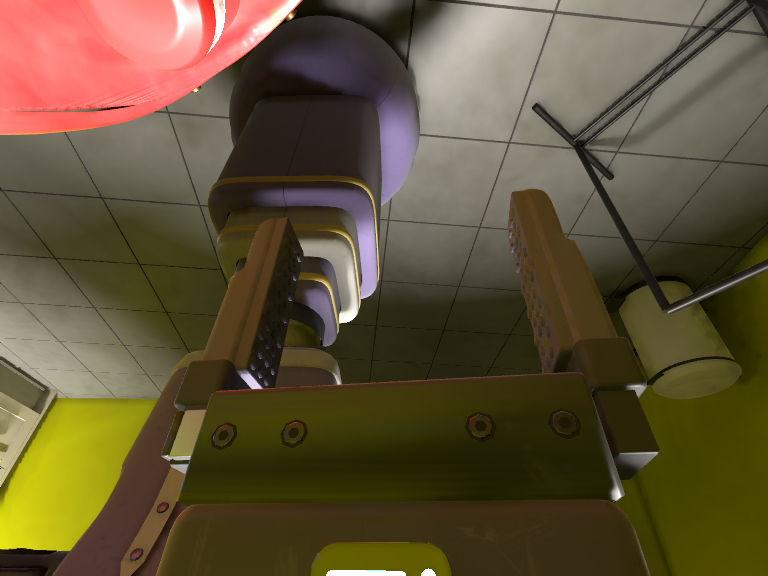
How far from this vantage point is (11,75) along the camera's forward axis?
259 millimetres

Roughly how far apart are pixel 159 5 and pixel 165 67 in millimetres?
29

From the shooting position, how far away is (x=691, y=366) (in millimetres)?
1228

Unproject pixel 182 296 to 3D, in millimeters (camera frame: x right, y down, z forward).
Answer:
(-814, 34, 1596)

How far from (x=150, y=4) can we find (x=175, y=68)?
0.03m

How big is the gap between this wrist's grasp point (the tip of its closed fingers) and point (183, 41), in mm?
149

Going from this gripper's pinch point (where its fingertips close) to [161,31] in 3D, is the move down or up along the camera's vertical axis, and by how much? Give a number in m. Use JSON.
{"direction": "up", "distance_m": 0.098}

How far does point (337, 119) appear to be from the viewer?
2.327ft

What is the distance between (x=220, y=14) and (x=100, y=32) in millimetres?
56

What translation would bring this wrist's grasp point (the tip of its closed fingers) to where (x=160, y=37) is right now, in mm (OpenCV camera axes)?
(-109, -96, 56)

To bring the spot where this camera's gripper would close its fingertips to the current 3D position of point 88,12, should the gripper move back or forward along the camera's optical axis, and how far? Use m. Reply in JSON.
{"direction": "forward", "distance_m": 0.050}

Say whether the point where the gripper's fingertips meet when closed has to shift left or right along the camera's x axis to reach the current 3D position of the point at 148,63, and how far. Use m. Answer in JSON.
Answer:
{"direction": "left", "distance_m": 0.121}

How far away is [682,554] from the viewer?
5.477 feet

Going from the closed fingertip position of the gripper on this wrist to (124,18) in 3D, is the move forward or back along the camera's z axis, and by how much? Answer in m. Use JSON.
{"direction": "forward", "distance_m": 0.050}

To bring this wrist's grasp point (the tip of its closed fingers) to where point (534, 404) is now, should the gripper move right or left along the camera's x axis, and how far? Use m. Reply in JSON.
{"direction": "right", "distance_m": 0.020}

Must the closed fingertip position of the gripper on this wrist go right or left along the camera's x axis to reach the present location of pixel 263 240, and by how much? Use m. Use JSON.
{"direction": "left", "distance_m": 0.041}

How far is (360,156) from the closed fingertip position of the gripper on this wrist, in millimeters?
549

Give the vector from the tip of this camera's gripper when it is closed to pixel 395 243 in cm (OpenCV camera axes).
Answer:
(3.4, -13.1, 122.0)

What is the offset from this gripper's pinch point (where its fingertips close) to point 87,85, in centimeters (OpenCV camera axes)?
(-20.2, -11.4, 13.4)

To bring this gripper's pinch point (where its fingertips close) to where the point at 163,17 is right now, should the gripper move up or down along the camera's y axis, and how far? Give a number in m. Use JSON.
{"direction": "up", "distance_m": 0.101}
